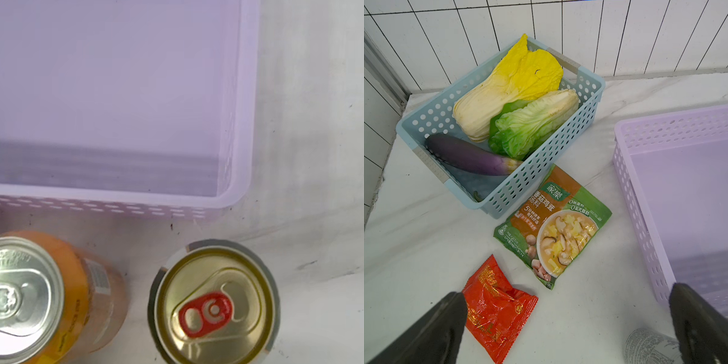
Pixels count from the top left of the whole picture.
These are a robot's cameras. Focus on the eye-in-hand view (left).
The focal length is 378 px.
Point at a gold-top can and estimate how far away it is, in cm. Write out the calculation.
Location: (214, 307)
Opposite edges: (164, 360), (262, 262)
Span in the image = sqrt((262 - 164)**2 + (360 - 262)**2) = 139 px
True span ~ 6.0 cm
Depth = focal length * true span / span in the image = 378 * 6.0 / 139 = 16.3 cm
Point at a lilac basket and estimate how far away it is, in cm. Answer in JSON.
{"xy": [25, 197], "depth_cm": 22.3}
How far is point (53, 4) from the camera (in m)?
0.320
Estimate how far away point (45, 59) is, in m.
0.311
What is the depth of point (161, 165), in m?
0.299
